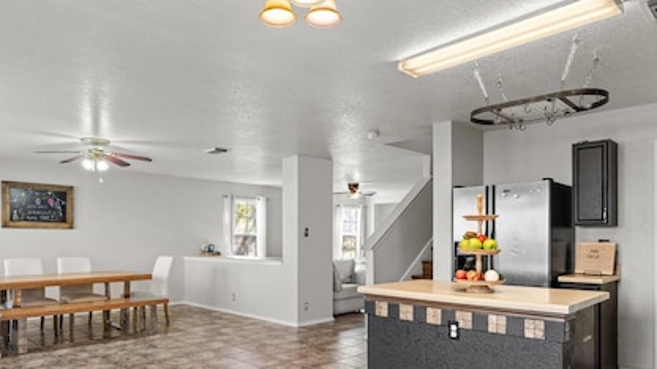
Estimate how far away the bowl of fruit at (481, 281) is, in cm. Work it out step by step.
Endpoints: (452, 281), (503, 281)
Physical span ≈ 31.2 cm
Span in the image = 503 − 452 = 51 px
Focal length ≈ 480 px
Distance from the camera = focal length × physical span ÷ span in the image = 480 × 31.2 ÷ 51 = 293.6 cm
